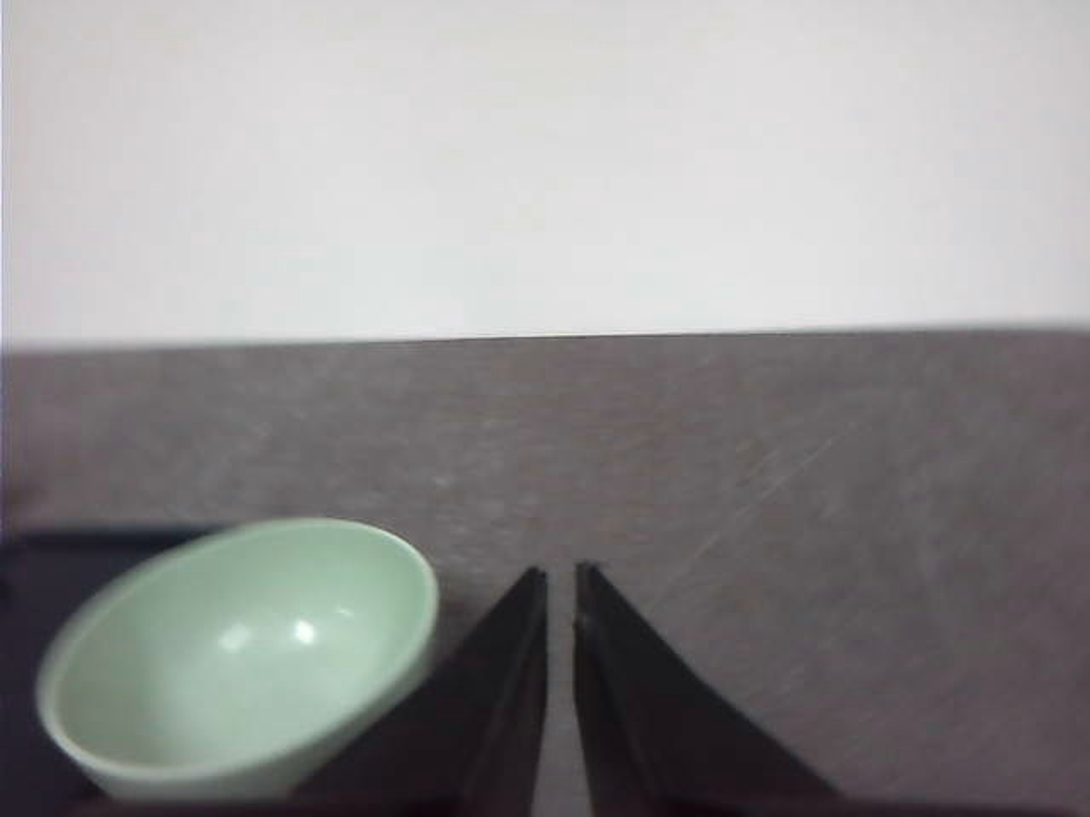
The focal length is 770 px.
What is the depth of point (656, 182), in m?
0.677
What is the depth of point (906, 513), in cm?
44.1
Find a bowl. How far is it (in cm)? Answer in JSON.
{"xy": [225, 664], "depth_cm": 34.2}
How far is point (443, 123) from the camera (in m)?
0.670
